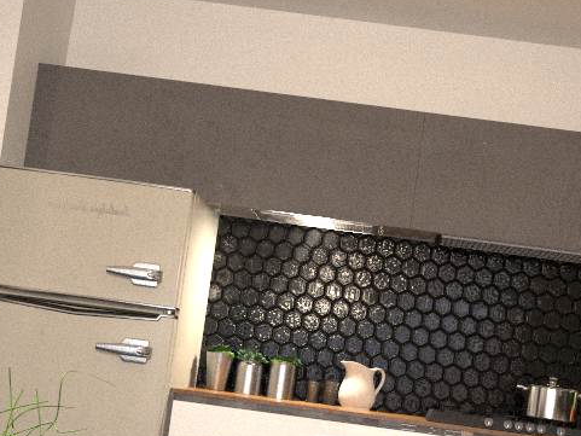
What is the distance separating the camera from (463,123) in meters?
4.77

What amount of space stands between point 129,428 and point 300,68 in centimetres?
194

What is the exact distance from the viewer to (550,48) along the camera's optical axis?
16.9ft

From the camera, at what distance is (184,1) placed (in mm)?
5339

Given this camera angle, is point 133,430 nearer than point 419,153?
Yes

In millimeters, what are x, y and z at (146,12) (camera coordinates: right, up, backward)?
(-685, 977, -5345)

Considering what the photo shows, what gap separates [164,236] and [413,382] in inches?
54.6

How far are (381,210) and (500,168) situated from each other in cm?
56

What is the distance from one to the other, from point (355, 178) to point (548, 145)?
0.87m

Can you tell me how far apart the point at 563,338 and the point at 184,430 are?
1.82 m

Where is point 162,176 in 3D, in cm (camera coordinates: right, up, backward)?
(-57, 18, -485)

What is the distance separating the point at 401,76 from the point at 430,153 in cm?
59

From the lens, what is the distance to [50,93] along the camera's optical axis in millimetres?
4955

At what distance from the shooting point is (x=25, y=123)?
489 cm

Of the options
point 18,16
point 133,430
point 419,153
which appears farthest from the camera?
point 419,153

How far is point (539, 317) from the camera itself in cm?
495

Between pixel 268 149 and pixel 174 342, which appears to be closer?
pixel 174 342

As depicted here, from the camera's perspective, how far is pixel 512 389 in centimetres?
491

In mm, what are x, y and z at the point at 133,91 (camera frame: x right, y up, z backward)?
(-695, 558, -4924)

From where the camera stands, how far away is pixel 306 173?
189 inches

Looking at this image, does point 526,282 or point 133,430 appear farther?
point 526,282

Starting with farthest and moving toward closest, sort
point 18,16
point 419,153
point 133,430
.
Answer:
point 419,153, point 18,16, point 133,430

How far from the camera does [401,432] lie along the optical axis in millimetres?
4340
